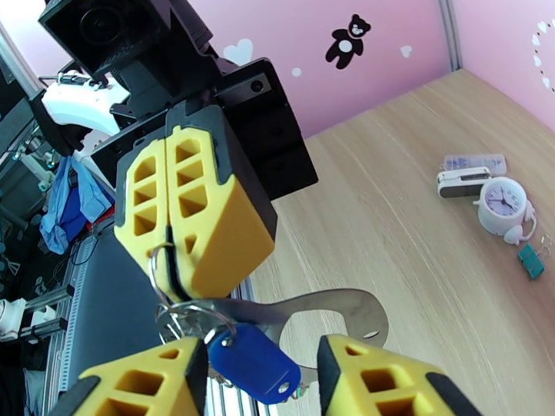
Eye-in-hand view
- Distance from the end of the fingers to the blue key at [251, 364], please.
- 1.1 cm
